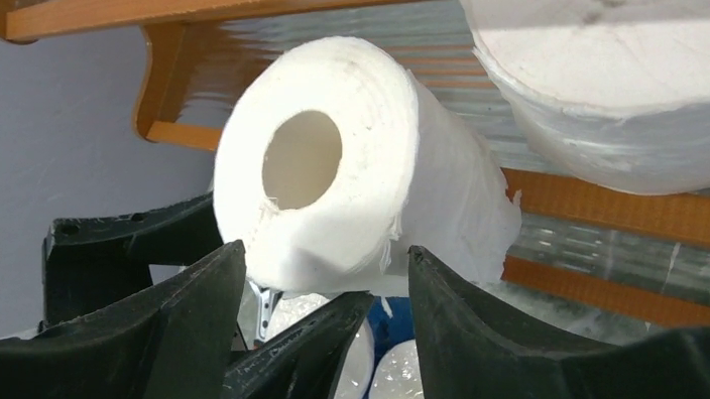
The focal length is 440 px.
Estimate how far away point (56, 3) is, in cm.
27.6
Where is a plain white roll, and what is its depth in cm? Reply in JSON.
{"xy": [358, 174], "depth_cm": 15.1}
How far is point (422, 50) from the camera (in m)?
0.458
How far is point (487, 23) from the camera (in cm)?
14.3
